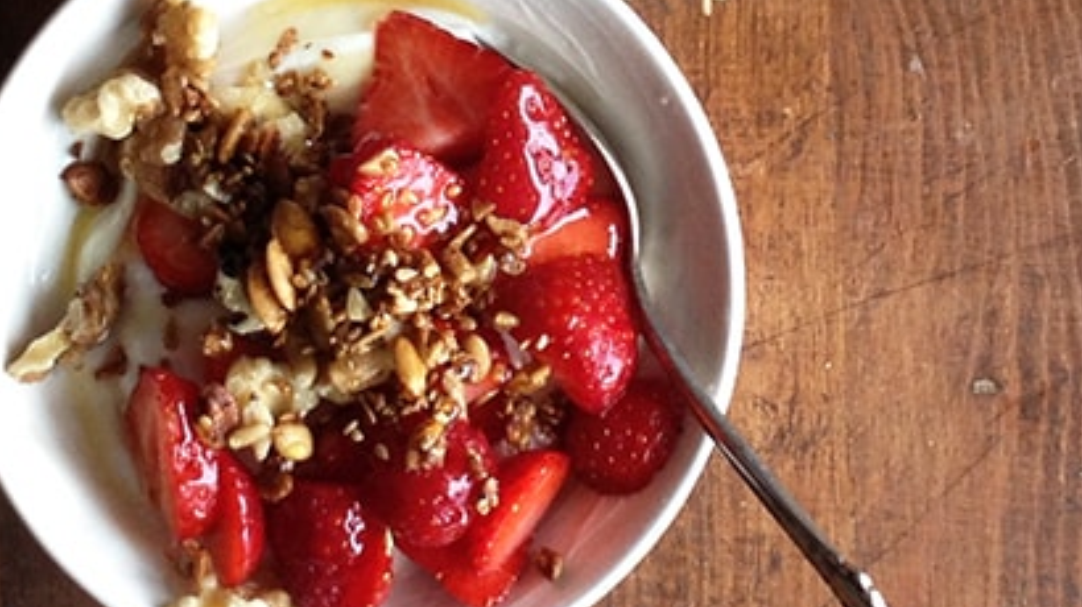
The span of the sliced strawberry at x=172, y=452 from edge to edge is 2 centimetres.
Tip to tip, the sliced strawberry at x=172, y=452 measures about 3 centimetres.
From where the picture was taken, the sliced strawberry at x=172, y=452 is about 51 centimetres away.
